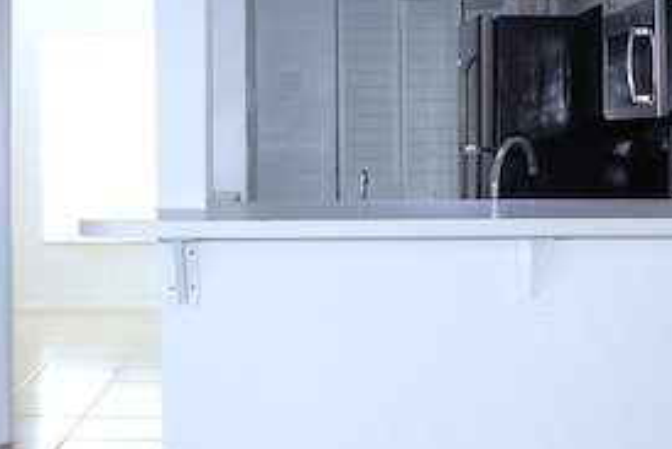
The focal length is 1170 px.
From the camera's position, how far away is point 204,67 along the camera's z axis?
264 cm

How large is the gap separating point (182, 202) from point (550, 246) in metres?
0.83

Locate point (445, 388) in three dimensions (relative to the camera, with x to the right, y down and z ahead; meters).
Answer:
(0.24, 0.36, 2.63)

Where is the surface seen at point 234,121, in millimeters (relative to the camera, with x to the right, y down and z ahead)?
(-344, -348, 3911)

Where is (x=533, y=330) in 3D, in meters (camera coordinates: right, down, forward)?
(0.44, 0.23, 2.63)

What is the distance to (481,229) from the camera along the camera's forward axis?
2.30 metres

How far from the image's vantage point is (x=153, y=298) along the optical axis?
771 centimetres

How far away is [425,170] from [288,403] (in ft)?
9.75

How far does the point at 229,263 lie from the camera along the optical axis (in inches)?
102

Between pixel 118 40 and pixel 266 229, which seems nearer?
pixel 266 229

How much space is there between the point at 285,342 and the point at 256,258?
0.20 metres

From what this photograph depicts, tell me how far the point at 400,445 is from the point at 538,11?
8.63 ft

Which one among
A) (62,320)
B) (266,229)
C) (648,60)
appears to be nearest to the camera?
(266,229)

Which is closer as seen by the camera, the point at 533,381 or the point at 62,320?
the point at 533,381

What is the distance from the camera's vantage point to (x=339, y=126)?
18.1ft

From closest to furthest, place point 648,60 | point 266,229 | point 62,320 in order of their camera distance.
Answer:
point 266,229 < point 648,60 < point 62,320

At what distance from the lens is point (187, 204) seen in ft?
8.79

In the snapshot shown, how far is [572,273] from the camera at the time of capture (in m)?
2.62

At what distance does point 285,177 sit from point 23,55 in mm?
2802

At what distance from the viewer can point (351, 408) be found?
263cm

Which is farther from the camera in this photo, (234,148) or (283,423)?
(234,148)

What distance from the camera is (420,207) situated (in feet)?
8.68

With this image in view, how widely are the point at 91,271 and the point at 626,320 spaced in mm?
5493
